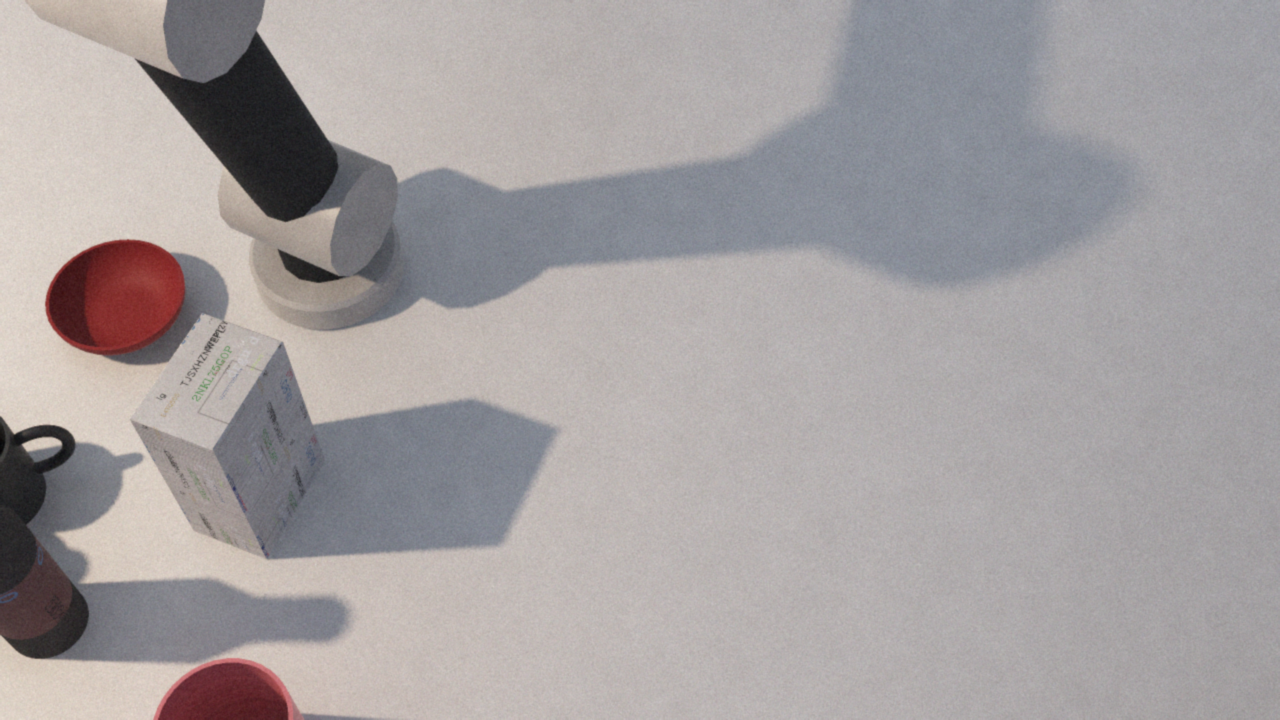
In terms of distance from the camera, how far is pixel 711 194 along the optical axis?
4.225 ft

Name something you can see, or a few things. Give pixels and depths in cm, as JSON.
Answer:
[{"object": "bowl", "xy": [116, 297], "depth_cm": 120.6}]

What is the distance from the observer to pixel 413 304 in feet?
3.982

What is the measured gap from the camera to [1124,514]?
111.8cm

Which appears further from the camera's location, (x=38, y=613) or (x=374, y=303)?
(x=374, y=303)

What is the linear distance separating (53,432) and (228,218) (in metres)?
0.216

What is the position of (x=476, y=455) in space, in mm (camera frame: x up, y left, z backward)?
(-78, 134, -1135)

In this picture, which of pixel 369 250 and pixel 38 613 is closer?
pixel 38 613

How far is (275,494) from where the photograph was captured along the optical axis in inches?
41.54

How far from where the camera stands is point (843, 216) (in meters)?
1.277

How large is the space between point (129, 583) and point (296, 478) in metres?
0.149

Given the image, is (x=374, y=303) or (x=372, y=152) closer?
(x=374, y=303)

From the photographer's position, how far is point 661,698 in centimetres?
102.8

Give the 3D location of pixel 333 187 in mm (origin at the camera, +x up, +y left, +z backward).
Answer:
(136, 241, -1088)

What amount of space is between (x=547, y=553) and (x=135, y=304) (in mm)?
432

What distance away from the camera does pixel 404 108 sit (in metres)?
1.337

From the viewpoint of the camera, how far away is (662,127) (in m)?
1.331

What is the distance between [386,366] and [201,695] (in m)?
0.333
